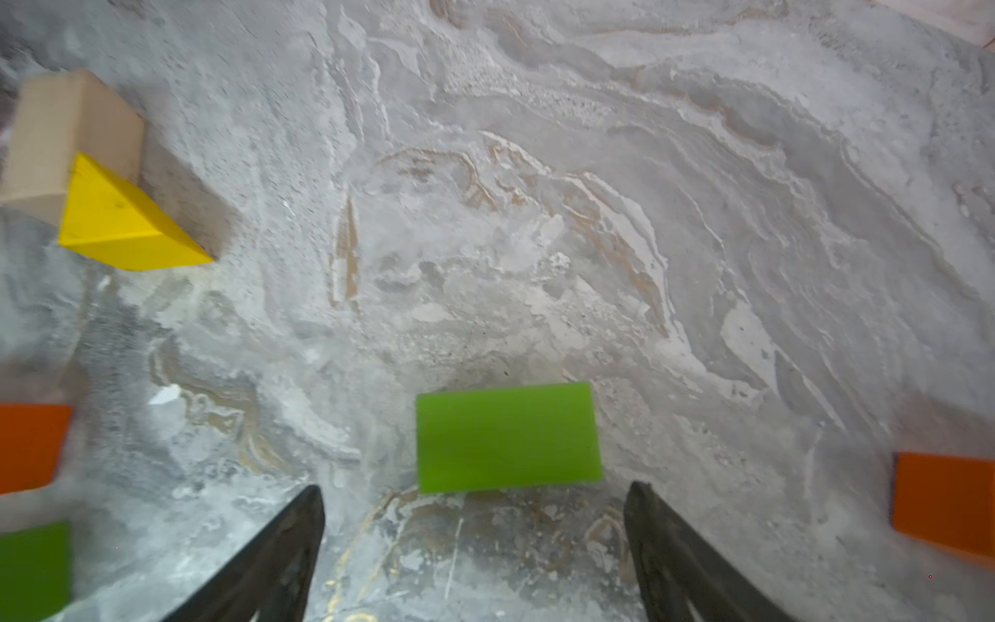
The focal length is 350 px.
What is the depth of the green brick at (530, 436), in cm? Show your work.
True size: about 6.0 cm
Edges: (416, 445), (598, 431)
Size in pixels = sqrt((598 - 416)^2 + (445 - 431)^2) = 183 px
Depth = focal length * true size / size in pixels = 350 * 6.0 / 183 = 11.5 cm
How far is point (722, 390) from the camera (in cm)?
14.7
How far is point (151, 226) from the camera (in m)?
0.14
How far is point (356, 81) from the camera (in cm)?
19.0
